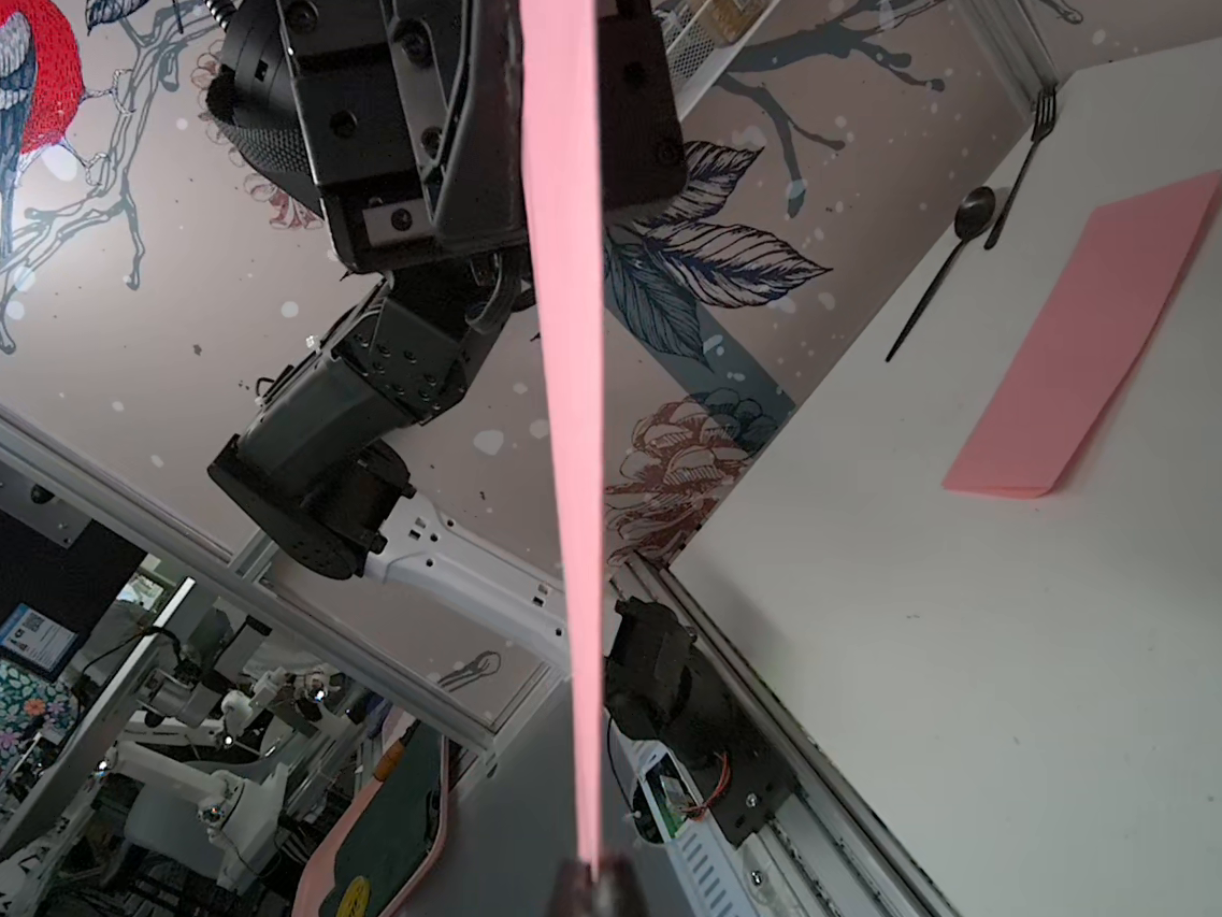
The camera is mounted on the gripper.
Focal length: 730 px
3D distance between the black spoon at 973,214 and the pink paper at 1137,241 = 8 inches
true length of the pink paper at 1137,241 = 12 inches
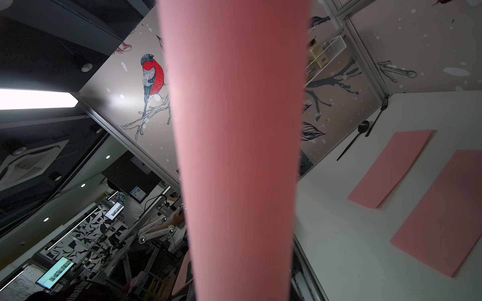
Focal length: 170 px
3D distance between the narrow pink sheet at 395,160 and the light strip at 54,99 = 45 inches
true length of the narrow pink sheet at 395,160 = 12 inches
